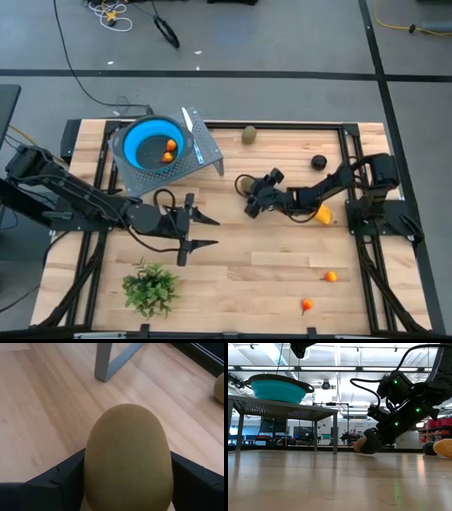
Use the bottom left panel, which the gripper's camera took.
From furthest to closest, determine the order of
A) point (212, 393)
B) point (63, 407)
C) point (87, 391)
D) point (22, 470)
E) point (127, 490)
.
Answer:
point (212, 393)
point (87, 391)
point (63, 407)
point (22, 470)
point (127, 490)

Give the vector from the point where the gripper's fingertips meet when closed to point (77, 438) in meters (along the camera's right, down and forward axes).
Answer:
(-0.041, -0.010, 0.020)

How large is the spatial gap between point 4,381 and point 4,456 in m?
0.081

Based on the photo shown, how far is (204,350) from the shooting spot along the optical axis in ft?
0.876

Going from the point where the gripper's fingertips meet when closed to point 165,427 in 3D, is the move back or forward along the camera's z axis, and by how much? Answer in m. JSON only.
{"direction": "forward", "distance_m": 0.052}

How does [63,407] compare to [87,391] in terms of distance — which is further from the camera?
[87,391]

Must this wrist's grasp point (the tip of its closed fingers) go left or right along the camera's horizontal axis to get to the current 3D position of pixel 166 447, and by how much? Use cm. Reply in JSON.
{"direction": "right", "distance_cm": 1.7}

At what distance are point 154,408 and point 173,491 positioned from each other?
107mm

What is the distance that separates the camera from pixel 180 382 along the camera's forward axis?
8.66 inches

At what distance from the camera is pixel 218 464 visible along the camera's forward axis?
14.7cm

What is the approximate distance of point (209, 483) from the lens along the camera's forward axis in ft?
0.196

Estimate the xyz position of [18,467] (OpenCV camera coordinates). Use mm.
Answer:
(-65, 28, 106)

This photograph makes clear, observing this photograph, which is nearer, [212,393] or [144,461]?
[144,461]

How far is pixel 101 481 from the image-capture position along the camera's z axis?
7.2 cm

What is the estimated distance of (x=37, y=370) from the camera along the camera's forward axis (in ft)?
0.549

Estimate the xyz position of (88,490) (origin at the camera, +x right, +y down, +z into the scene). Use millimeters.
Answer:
(-12, 32, 77)

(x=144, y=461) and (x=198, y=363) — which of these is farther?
(x=198, y=363)

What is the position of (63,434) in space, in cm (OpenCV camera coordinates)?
(-4.1, 0.6, 12.8)

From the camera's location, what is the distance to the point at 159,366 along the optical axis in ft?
0.765

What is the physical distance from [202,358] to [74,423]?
25.9 centimetres

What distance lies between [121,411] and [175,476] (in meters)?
0.048

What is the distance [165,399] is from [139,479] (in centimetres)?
14.3

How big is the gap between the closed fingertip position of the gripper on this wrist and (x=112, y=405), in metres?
0.067

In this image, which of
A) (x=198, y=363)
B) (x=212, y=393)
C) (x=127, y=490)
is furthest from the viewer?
(x=198, y=363)

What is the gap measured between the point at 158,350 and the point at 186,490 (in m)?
0.259

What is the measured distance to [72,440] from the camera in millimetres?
127

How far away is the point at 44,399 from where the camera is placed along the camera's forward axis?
0.477 feet
